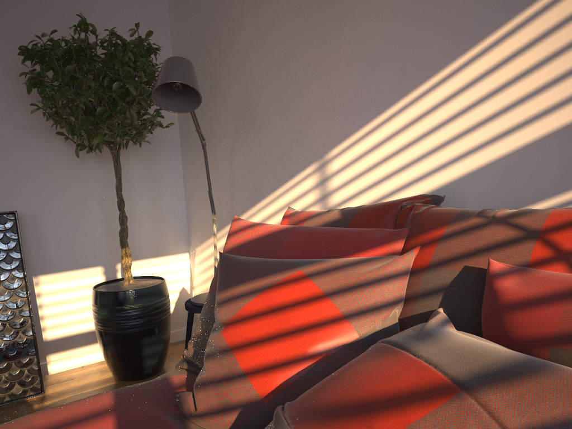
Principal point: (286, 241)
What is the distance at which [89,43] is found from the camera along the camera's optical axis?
8.61ft

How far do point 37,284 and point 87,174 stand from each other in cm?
72

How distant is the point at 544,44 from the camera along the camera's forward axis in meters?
1.38

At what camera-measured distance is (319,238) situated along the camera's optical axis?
5.08 ft

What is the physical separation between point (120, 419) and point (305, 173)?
1.43 metres

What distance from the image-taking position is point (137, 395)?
4.53ft

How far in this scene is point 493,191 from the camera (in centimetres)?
156

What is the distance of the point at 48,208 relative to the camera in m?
2.96

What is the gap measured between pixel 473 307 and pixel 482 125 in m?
0.68

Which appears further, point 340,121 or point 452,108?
point 340,121

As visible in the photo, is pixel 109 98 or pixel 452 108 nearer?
pixel 452 108

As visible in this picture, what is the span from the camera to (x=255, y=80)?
2.56 meters

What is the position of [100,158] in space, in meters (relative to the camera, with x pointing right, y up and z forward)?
(-1.17, 0.52, 3.11)

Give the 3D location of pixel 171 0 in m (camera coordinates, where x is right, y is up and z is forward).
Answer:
(-0.75, 1.58, 3.24)

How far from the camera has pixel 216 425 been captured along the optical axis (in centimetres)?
119

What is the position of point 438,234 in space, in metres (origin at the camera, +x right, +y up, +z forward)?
(0.42, 0.02, 1.37)

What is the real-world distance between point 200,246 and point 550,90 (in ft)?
7.94

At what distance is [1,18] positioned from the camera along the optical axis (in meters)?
2.75

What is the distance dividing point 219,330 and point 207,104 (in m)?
2.01

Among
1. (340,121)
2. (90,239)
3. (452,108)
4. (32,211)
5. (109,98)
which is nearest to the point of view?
(452,108)

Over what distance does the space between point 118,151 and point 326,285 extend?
1933 mm

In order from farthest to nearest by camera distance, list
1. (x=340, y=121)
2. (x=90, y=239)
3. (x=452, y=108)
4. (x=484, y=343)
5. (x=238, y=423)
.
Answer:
(x=90, y=239)
(x=340, y=121)
(x=452, y=108)
(x=238, y=423)
(x=484, y=343)

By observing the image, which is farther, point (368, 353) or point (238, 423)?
point (238, 423)
